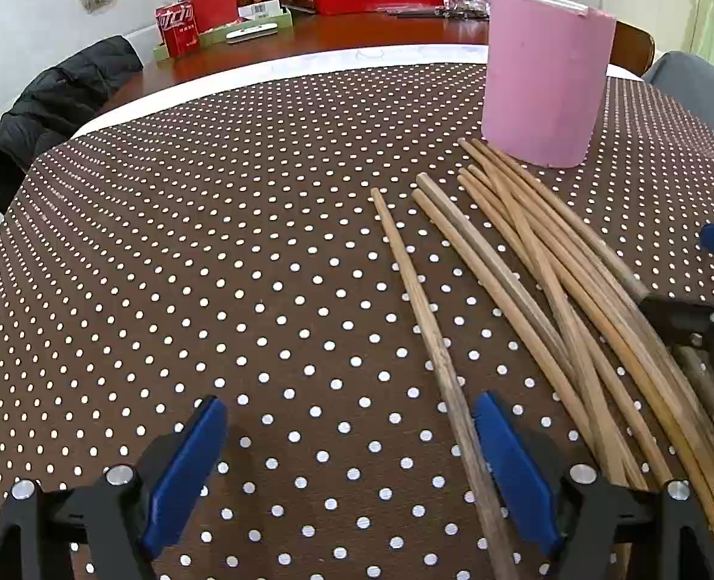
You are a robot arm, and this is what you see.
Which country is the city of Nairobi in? Nairobi is in Kenya.
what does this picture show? It shows a robot gripper above a polka-dot tablecloth with a bunch of thin wooden sticks and a pink container on it.
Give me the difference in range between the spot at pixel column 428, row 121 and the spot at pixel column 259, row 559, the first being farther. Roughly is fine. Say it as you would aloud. sixteen centimetres
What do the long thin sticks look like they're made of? They look like they're made of wood.
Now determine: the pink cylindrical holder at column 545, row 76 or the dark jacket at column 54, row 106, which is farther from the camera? the dark jacket
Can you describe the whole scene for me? A gripper with blue pads is over a table covered in a brown cloth with white polka dots. Several thin wooden sticks lie on the right side, near a pink cylindrical container. Behind it there's a reddish-brown wooden surface with a red can and other items, and a dark puffy jacket is off to the left.
